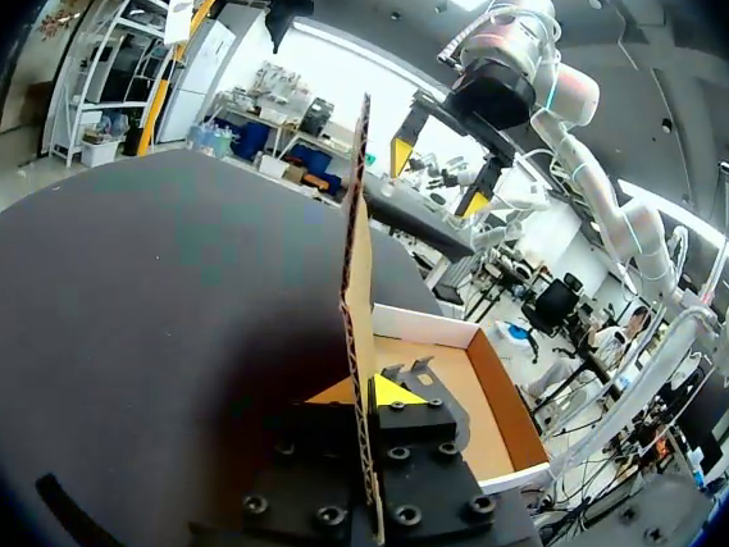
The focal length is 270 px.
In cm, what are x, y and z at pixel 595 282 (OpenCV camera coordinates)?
(597.2, 19.3, 513.3)

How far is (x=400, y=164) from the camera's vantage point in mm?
246

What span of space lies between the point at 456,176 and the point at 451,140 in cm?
371.1

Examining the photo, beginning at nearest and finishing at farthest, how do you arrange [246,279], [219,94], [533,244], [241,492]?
[241,492] < [246,279] < [219,94] < [533,244]

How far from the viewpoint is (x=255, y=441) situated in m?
0.14

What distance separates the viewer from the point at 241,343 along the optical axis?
7.81 inches

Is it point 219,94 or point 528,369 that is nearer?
point 528,369

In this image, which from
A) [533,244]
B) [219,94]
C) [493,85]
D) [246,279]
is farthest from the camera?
[533,244]

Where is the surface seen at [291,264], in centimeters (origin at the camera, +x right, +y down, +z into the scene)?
(-9.5, -1.2, 34.4)

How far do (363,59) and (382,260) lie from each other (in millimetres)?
4720

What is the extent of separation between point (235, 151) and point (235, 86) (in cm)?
137.0

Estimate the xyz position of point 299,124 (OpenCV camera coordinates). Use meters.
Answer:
(-1.053, -2.399, 3.809)

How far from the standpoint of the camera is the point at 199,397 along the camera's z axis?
0.14 metres

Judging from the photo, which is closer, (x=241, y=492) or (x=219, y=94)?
(x=241, y=492)

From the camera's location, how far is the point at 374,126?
13.778 feet

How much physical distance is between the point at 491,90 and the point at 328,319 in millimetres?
287

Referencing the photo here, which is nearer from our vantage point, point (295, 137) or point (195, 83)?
point (195, 83)

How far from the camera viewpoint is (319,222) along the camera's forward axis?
534mm

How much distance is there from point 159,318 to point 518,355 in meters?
3.23

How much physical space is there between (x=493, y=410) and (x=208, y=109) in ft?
16.30

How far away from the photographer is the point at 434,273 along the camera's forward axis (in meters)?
1.60

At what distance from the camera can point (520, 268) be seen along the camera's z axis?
1.97m

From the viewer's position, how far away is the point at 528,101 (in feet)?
0.58
